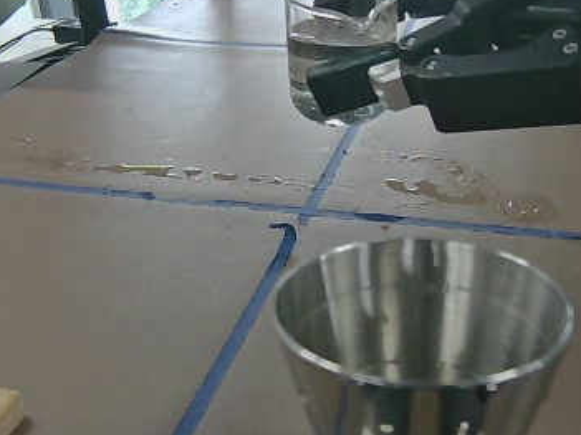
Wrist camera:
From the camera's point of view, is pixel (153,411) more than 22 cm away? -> Yes.
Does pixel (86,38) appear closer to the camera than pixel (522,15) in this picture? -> No.
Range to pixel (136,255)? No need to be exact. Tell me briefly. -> Roughly 56 cm from the viewpoint.
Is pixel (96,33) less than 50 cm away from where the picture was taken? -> No.
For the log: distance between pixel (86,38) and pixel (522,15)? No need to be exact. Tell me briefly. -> 97 cm or so.
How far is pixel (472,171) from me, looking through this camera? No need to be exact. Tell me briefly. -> Pixel (472,171) sits about 64 cm away.
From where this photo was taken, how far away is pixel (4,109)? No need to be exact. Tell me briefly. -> Roughly 82 cm.
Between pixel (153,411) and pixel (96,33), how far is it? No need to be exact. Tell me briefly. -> That's roughly 82 cm.
